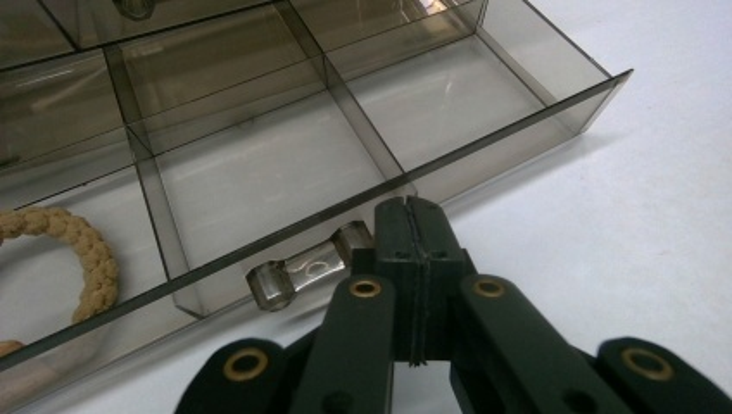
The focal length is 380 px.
lens-to-pixel x=263, y=187 distance (centimetres) = 13.5
nearer item, pixel x=404, y=232 vs pixel x=567, y=75 = pixel x=404, y=232
range pixel x=403, y=38 to pixel x=432, y=387 (centimetres) = 13.5
